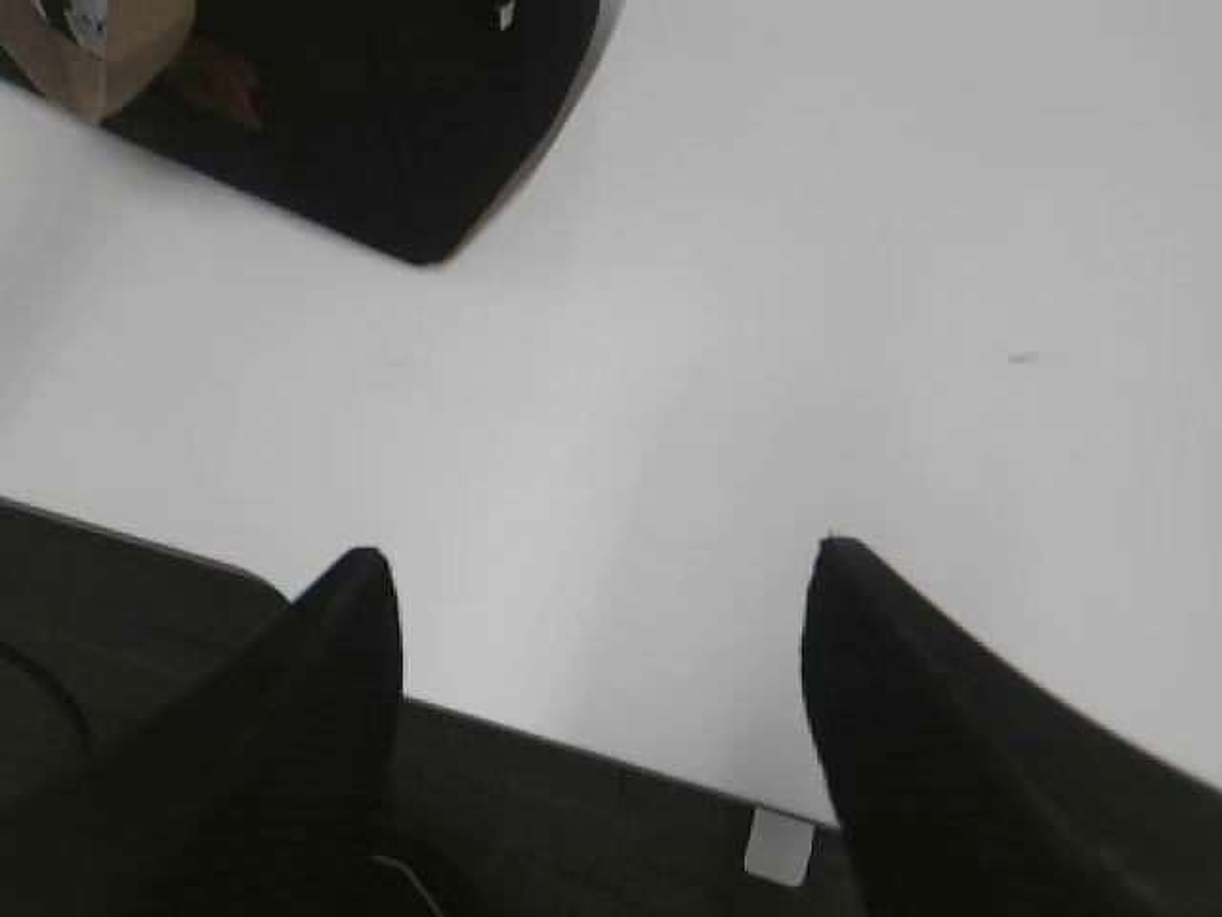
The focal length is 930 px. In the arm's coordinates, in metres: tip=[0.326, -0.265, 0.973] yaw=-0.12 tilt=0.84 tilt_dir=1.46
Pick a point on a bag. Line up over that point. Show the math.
Bag: pixel (107, 71)
Spot straight below the gripper: (602, 756)
Error right in the image ≈ -0.158 m
Error up in the image ≈ 0.203 m
Image right, in the arm's axes = (cos(yaw), sin(yaw)) = (cos(-0.12), sin(-0.12)) = (0.993, -0.120)
Image up, in the arm's axes = (-sin(yaw), cos(yaw)) = (0.120, 0.993)
Move = error right × image right + error up × image up = -0.158 × (0.993, -0.120) + 0.203 × (0.120, 0.993) = (-0.133, 0.221) m
New position = tip + move = (0.326, -0.265) + (-0.133, 0.221) = (0.193, -0.044) m
Length of the move = √((-0.133)² + 0.221²) = 0.258 m
Lined up to begin with (within 0.02 m)? 0.258 ≥ 0.02, so no
